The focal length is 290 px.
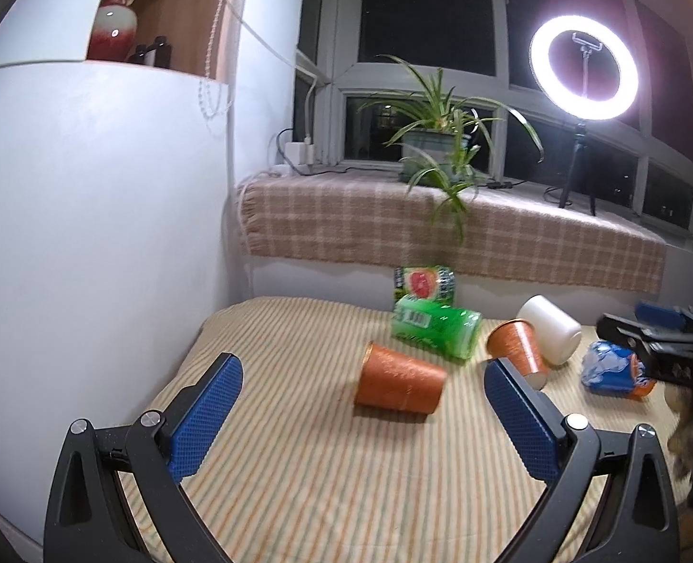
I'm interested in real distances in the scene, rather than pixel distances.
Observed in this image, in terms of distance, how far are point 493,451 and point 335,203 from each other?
42.2 cm

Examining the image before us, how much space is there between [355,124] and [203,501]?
1.286 meters

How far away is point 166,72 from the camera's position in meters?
0.269

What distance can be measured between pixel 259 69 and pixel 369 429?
0.664 meters

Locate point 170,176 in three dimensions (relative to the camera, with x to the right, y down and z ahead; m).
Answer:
(-0.252, -0.147, 0.345)

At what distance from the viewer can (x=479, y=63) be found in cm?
86.9

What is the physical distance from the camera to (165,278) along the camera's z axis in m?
0.369

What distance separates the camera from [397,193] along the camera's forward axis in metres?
0.458

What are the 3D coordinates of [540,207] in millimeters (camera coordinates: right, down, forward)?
(364, -139, 452)

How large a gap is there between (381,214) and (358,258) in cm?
8.7

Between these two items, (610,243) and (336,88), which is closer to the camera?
(610,243)

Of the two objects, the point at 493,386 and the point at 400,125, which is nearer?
the point at 493,386

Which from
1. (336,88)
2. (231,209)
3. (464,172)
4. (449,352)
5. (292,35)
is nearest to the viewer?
(449,352)

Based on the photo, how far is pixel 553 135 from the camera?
3.107ft

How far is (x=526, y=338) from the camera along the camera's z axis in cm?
30.8

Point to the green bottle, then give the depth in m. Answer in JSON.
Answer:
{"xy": [435, 326], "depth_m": 0.369}

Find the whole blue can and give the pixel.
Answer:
(615, 369)

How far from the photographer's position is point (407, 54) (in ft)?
3.052

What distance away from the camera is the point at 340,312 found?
48.0 cm
